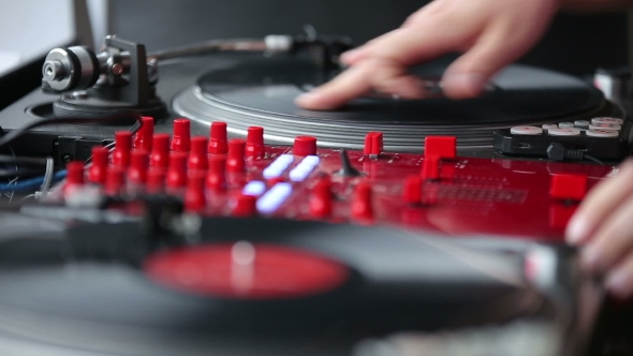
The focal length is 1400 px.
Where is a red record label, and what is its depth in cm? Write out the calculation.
Pixel: (245, 270)
Edge pixels: (144, 266), (348, 275)
Apparent size = sqrt((348 - 144)^2 + (275 - 266)^2) = 204 px
Real size ≈ 10.3 cm
Distance from the camera = focal length * real size / apparent size = 1400 * 10.3 / 204 = 70.7 cm
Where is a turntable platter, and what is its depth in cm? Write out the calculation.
Pixel: (388, 116)
Edge pixels: (173, 103), (601, 106)
Apparent size = sqrt((601 - 173)^2 + (106 - 103)^2) = 428 px
Real size ≈ 32.8 cm
Distance from the camera = focal length * real size / apparent size = 1400 * 32.8 / 428 = 107.3 cm
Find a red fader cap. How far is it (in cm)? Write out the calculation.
Pixel: (568, 187)
Edge pixels: (549, 188), (586, 187)
Apparent size = sqrt((586 - 549)^2 + (188 - 187)^2) = 37 px
Real size ≈ 2.2 cm
Distance from the camera = focal length * real size / apparent size = 1400 * 2.2 / 37 = 83.2 cm
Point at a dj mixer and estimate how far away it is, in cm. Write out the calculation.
Pixel: (338, 181)
Edge pixels: (72, 164), (613, 173)
Apparent size = sqrt((613 - 72)^2 + (173 - 164)^2) = 541 px
Real size ≈ 33.0 cm
Distance from the camera = focal length * real size / apparent size = 1400 * 33.0 / 541 = 85.4 cm
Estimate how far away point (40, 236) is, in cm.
72.5
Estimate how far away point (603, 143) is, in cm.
96.3
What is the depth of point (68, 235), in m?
0.725
